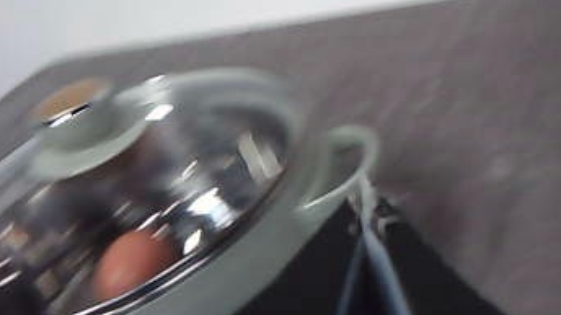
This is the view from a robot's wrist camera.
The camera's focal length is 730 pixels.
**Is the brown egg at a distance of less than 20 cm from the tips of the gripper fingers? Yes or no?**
No.

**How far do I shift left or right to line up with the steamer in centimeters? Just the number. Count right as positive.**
-5.2

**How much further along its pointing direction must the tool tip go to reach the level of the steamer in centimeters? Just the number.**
18.4

